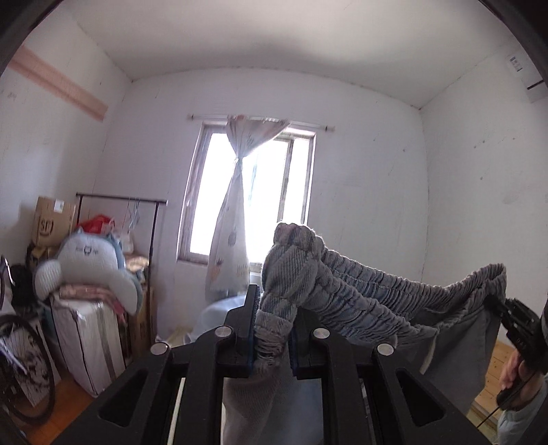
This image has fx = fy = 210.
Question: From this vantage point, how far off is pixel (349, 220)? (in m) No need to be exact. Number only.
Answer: 1.5

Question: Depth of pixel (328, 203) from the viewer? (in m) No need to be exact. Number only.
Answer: 1.5

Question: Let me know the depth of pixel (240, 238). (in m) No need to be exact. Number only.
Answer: 1.5

